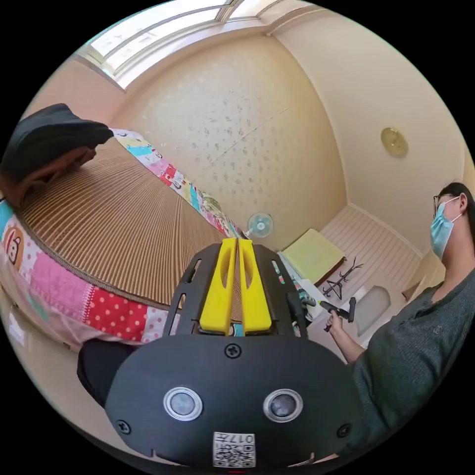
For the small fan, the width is 0.39 metres.
